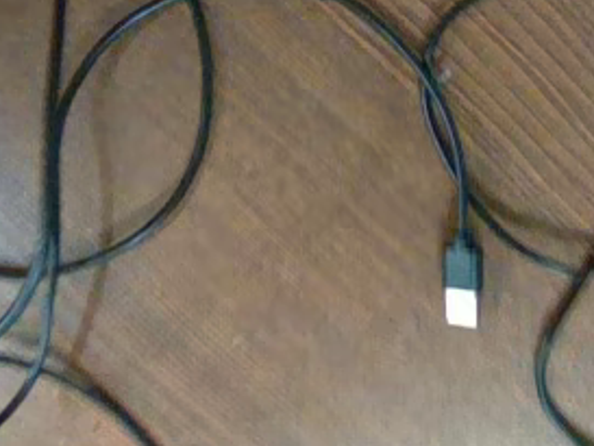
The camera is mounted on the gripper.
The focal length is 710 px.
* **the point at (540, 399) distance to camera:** 26.0 cm
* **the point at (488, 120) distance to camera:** 24.7 cm
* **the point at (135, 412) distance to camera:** 28.6 cm
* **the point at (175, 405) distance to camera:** 28.3 cm
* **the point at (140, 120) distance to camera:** 26.6 cm
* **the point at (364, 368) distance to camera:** 26.9 cm
